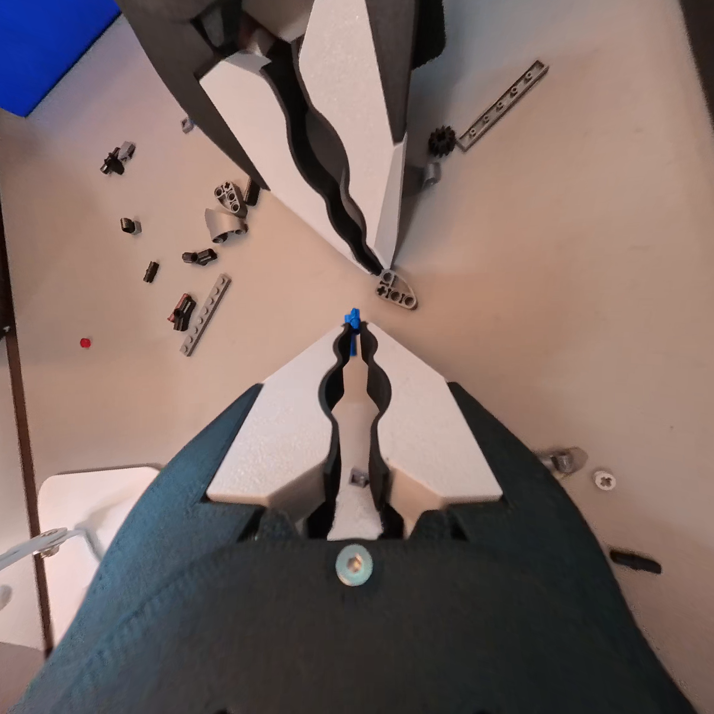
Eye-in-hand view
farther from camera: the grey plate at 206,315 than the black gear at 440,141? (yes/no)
Yes
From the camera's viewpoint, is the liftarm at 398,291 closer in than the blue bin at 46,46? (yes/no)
Yes
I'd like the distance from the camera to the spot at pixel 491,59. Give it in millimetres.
151 mm
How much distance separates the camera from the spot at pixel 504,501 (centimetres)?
6.3 cm
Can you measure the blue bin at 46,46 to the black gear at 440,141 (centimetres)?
32.9 cm
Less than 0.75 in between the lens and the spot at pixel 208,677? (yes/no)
No
